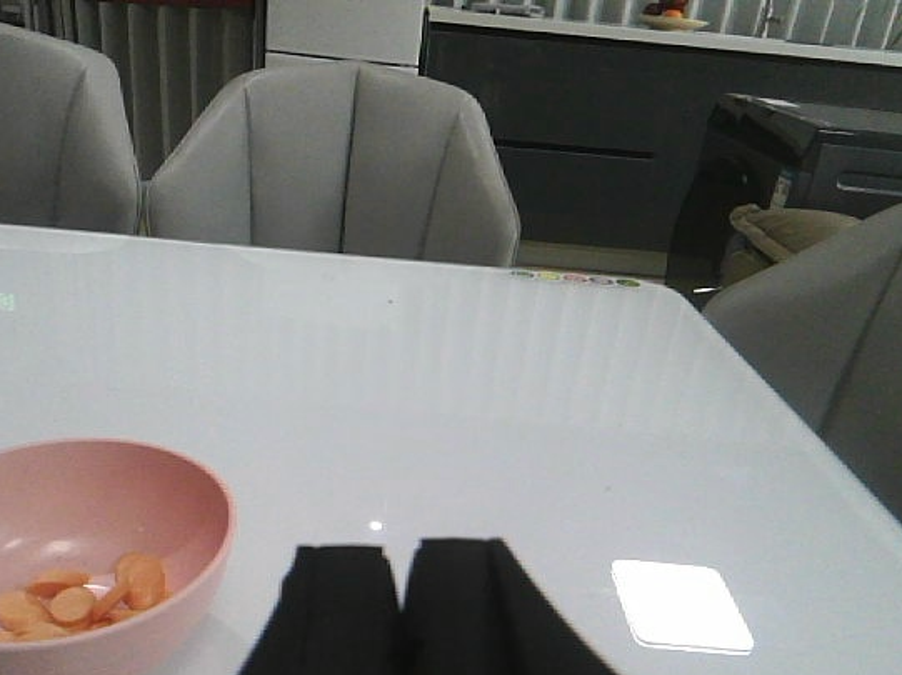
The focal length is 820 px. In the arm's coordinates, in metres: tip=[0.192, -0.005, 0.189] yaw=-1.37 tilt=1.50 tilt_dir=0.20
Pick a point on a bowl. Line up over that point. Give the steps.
Bowl: pixel (22, 512)
Going straight down, the gripper lands at: (403, 606)
Offset right in the image ≈ -0.155 m
Offset up in the image ≈ 0.209 m
Image right, in the arm's axes = (cos(yaw), sin(yaw)) = (cos(-1.37), sin(-1.37)) = (0.199, -0.980)
Image up, in the arm's axes = (-sin(yaw), cos(yaw)) = (0.980, 0.199)
Move = offset right * image right + offset up * image up = -0.155 * (0.199, -0.980) + 0.209 * (0.980, 0.199) = (0.174, 0.193) m
Target = tip + move = (0.192, -0.005) + (0.174, 0.193) = (0.366, 0.188) m
Length of the move = sqrt(0.174^2 + 0.193^2) = 0.260 m
Already lined up (within 0.02 m)? 0.260 >= 0.02, so no
